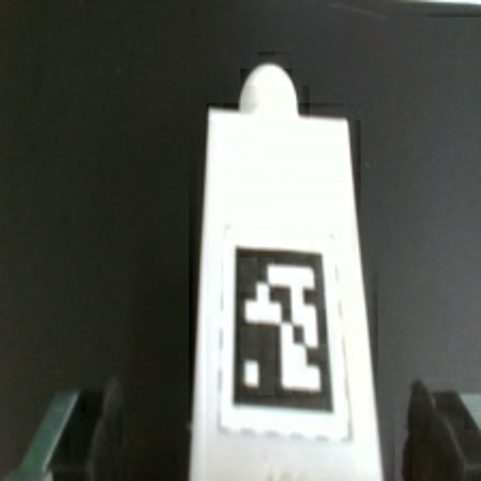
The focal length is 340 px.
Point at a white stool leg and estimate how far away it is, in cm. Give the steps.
Location: (275, 237)
Opposite edges: (200, 272), (361, 272)
Size in pixels = 361 - 200 = 161 px
Actual size ~ 3.5 cm
Distance = focal length * actual size / size in pixels = 340 * 3.5 / 161 = 7.4 cm
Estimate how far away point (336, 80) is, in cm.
13.7
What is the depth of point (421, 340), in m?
0.106
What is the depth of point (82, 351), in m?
0.101
